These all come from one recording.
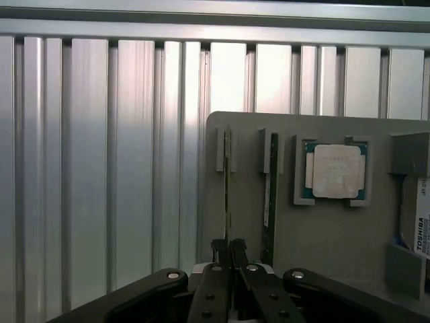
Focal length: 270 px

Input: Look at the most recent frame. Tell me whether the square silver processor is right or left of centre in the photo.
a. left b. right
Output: b
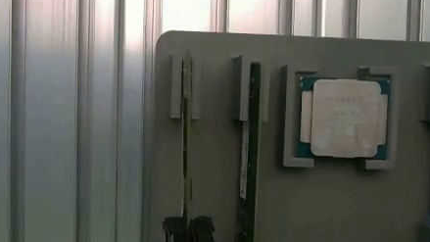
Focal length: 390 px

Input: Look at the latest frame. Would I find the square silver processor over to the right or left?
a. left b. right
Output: b
